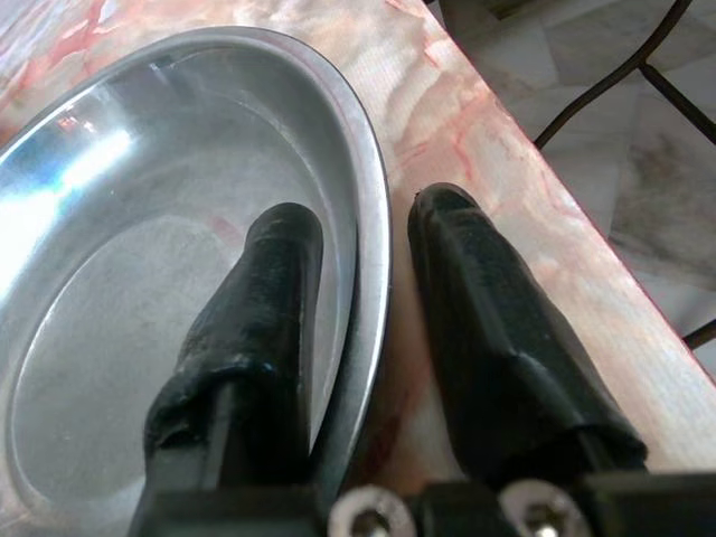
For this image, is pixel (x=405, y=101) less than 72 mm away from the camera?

no

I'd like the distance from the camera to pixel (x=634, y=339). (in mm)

Pixel (x=634, y=339) sits about 80 mm away.

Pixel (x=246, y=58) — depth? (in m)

0.143 m, roughly.

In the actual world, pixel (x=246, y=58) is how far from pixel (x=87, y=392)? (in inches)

It comes to 4.4 in.

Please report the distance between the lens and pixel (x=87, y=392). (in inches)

About 5.2 in.

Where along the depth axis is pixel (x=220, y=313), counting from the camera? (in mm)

Around 62 mm.

